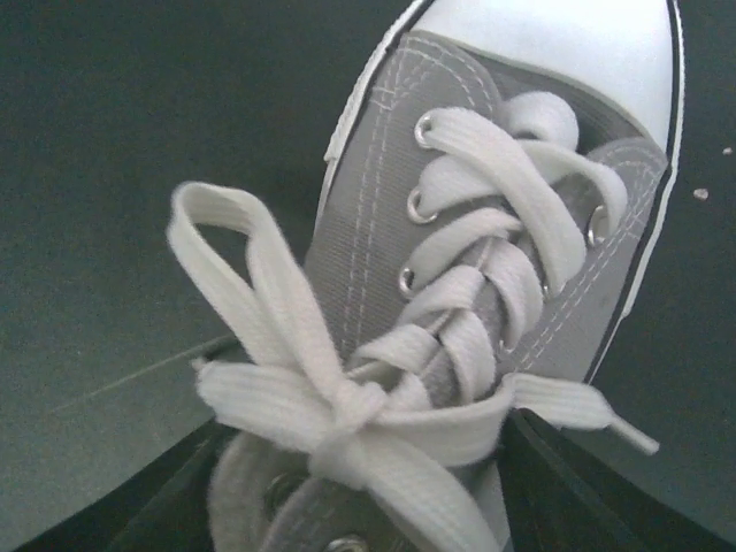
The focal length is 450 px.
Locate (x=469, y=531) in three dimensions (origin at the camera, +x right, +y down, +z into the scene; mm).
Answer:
(16, 38, 67)

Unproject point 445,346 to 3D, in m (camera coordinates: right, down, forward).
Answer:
(0.013, 0.011, 0.073)

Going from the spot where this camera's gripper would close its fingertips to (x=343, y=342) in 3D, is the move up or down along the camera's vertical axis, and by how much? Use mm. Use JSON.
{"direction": "up", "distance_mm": 20}

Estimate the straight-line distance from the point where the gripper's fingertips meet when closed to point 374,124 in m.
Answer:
0.069

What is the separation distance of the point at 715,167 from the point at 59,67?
0.211 metres

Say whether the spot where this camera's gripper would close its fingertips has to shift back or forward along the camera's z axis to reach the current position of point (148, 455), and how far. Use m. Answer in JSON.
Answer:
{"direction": "forward", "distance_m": 0.033}

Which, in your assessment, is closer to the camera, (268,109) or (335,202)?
(335,202)

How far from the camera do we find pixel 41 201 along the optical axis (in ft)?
0.439

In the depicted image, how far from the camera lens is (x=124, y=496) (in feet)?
0.208

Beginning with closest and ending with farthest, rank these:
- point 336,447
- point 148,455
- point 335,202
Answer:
point 336,447
point 335,202
point 148,455

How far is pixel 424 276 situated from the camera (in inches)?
3.31

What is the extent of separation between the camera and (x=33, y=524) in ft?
0.414

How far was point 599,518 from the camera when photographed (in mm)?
53

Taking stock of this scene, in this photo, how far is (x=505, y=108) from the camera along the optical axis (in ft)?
0.297

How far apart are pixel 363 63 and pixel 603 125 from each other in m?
0.077

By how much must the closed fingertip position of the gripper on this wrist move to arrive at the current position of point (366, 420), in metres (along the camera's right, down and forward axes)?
(-0.002, -0.013, -0.031)

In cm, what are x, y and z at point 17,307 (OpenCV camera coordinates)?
(-10.2, 0.9, 13.1)

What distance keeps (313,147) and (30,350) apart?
103 mm

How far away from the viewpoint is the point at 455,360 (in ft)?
0.241

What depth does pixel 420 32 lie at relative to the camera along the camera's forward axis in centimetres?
10.7

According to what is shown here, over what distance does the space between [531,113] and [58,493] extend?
0.518 feet

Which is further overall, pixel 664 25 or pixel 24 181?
pixel 24 181

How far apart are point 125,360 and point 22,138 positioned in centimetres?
7.5

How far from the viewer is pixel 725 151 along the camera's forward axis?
14.6cm

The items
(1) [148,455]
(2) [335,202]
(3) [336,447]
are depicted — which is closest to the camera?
(3) [336,447]

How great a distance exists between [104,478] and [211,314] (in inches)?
2.19

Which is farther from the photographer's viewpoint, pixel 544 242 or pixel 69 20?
pixel 69 20
